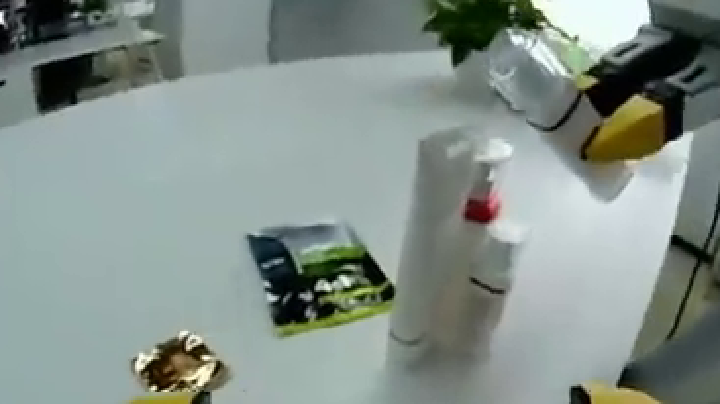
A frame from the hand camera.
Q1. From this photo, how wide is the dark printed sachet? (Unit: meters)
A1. 0.112 m

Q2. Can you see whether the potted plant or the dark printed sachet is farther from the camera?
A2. The potted plant

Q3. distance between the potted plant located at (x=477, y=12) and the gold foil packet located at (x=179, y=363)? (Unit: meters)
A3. 1.037 m

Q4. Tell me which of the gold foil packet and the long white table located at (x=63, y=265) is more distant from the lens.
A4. The long white table

